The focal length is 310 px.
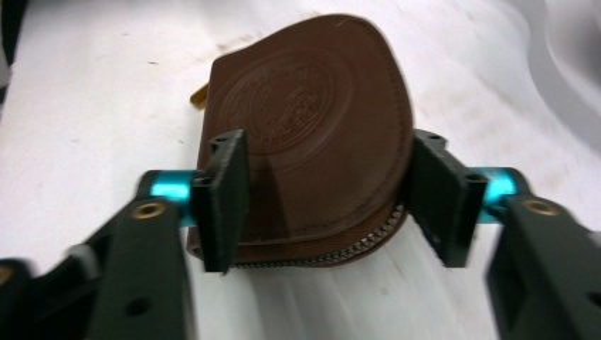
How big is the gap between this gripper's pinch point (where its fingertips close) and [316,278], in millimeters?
32

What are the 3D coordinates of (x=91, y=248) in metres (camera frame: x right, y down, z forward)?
(-0.042, 0.016, 0.061)

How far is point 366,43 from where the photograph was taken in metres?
0.114

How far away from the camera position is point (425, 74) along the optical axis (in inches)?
6.68

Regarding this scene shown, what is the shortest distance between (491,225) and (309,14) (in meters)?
0.180

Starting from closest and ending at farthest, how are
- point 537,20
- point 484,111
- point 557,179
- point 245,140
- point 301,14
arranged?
1. point 245,140
2. point 557,179
3. point 484,111
4. point 537,20
5. point 301,14

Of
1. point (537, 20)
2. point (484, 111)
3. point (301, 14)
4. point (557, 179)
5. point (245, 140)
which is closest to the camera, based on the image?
point (245, 140)

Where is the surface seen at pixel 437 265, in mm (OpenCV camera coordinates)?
(51, 35, 112)

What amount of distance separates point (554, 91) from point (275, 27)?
0.165 m

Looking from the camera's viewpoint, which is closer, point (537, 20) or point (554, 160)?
point (554, 160)

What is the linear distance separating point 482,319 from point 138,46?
9.87 inches

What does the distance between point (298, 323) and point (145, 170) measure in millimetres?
103

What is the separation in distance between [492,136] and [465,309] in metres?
0.081

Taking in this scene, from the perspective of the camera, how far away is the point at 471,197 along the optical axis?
7.0 centimetres

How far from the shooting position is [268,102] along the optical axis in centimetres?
12.3

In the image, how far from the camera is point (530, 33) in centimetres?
17.9

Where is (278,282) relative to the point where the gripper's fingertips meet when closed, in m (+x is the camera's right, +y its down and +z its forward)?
(-0.017, 0.034, 0.003)

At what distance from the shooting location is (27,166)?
0.162m

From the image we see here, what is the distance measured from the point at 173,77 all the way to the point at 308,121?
125mm

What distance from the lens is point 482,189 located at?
0.070 meters

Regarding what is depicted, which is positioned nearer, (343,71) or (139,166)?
(343,71)

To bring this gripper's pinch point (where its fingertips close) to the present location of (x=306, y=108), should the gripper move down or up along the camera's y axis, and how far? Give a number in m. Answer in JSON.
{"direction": "up", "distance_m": 0.031}

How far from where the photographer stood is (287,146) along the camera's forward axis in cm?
10.7

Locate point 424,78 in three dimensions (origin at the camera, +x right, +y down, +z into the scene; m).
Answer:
(0.069, -0.051, 0.168)

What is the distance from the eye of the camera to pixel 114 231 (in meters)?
0.063

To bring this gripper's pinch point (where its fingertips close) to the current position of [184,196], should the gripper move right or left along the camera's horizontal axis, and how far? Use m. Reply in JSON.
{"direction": "left", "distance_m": 0.038}

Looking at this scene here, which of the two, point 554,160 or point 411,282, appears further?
point 554,160
